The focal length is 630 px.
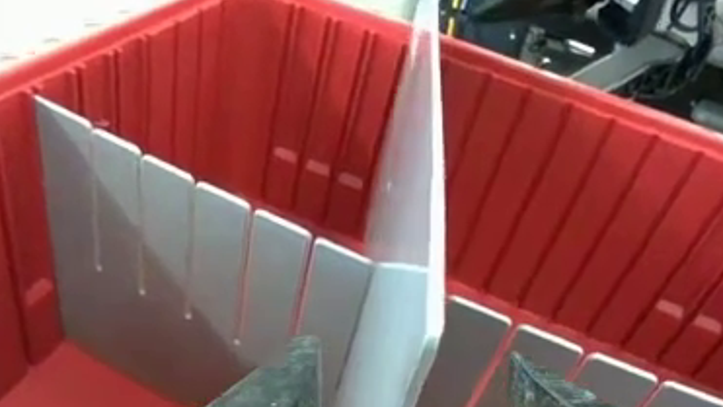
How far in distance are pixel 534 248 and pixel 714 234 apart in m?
0.114

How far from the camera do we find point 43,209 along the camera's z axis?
0.325 meters

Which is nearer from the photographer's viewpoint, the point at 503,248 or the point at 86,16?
the point at 503,248

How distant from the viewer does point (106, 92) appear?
348mm

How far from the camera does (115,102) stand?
0.358 meters

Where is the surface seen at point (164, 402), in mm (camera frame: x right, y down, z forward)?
(-114, 115, 353)

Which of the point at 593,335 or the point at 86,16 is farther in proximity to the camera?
the point at 86,16

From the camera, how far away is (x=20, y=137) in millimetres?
301

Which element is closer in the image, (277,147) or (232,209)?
(232,209)

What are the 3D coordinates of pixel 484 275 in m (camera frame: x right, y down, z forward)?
(0.093, 0.055, 0.477)

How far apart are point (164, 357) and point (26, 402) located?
0.078m

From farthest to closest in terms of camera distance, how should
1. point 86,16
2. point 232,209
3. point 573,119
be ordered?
point 86,16
point 573,119
point 232,209

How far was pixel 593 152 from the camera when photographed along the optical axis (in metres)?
0.417

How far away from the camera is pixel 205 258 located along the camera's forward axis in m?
0.297

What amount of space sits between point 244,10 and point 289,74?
0.177 ft

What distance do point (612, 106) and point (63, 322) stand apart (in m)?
0.362

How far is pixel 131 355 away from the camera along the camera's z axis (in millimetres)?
353

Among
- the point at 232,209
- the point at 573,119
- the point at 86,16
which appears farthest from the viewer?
the point at 86,16

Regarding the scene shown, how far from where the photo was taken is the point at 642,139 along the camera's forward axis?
1.330ft

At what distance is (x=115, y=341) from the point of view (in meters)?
0.353

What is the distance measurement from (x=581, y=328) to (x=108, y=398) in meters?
0.329

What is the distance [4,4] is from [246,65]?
0.452m

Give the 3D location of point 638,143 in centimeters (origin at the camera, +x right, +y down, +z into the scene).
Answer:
(17.6, -3.8, 40.7)
